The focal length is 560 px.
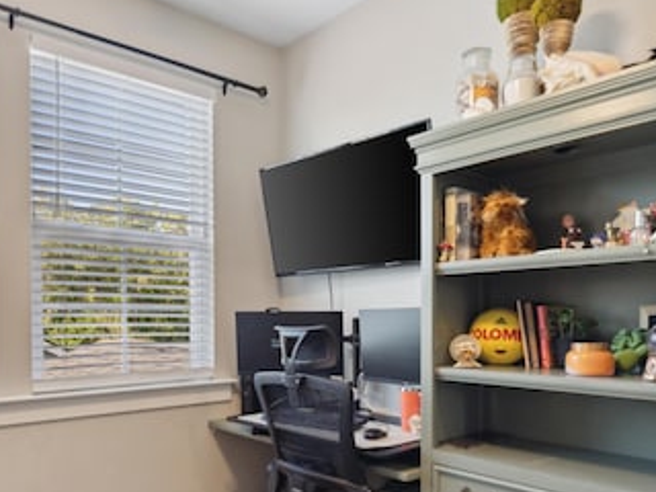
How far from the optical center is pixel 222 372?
2.82 metres

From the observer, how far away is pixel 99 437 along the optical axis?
90.8 inches

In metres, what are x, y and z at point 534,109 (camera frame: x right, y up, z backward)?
(0.58, 0.38, -1.77)

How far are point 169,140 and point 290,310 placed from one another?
1.04 m

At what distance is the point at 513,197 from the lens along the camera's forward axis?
1962 millimetres

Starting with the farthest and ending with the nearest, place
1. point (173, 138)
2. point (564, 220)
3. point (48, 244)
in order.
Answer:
point (173, 138) → point (48, 244) → point (564, 220)

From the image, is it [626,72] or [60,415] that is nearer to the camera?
[626,72]

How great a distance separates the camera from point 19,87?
2.27 m

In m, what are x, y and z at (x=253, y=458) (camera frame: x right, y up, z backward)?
(-0.40, -1.13, -2.85)

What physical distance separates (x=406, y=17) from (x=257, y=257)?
132 centimetres

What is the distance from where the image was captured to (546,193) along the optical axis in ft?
6.98

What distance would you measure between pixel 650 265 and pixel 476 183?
612 millimetres

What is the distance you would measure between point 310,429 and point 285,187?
4.40 feet

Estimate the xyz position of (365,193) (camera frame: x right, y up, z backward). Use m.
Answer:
(0.15, 0.21, -2.54)

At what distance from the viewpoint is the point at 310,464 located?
199 cm

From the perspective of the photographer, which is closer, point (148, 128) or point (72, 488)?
point (72, 488)

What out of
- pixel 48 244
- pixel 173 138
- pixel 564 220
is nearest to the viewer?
pixel 564 220

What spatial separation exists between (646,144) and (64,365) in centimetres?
228

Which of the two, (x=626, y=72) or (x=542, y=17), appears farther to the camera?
(x=542, y=17)

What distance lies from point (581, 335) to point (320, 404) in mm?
885

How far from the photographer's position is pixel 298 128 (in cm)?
317

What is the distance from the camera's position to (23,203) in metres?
2.22

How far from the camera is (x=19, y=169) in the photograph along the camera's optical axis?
2236mm
